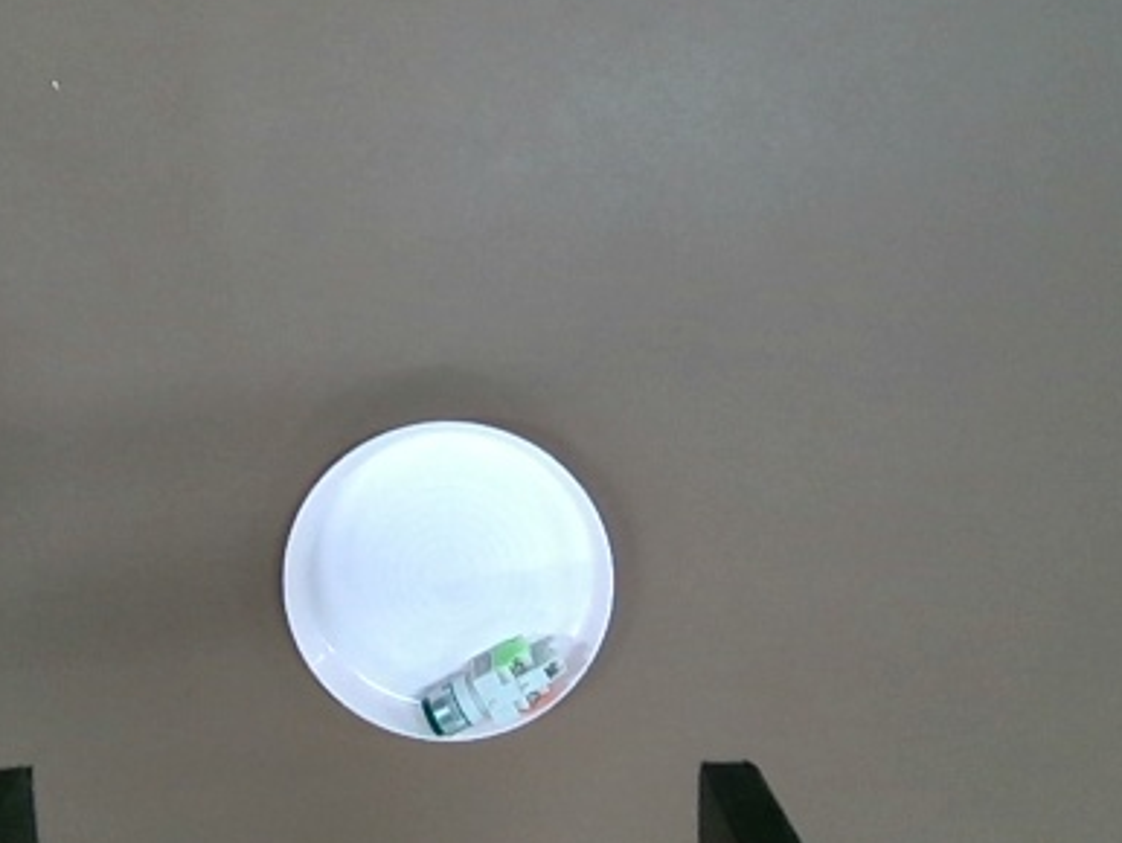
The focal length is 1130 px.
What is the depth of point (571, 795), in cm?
66.1
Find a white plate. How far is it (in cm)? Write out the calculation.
Position in the image: (446, 539)
Edge pixels: (283, 581), (611, 581)
Size in the image = 611 - 283 = 328 px
True size: about 18.5 cm
Distance = focal length * true size / size in the image = 1130 * 18.5 / 328 = 63.7 cm
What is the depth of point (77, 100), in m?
0.614
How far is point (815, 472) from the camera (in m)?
0.634
